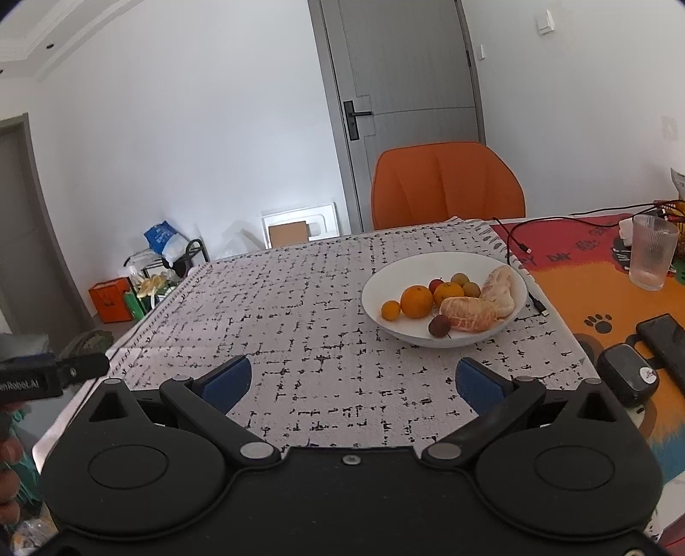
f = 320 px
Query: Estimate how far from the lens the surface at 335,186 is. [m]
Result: around 1.856 m
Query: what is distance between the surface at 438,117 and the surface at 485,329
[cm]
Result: around 169.1 cm
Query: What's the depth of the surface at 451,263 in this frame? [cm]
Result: around 45.6 cm
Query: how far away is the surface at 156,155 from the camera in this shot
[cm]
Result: around 174.0 cm
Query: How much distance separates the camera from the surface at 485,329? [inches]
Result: around 13.1 in
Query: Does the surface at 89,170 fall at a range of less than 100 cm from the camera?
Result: no
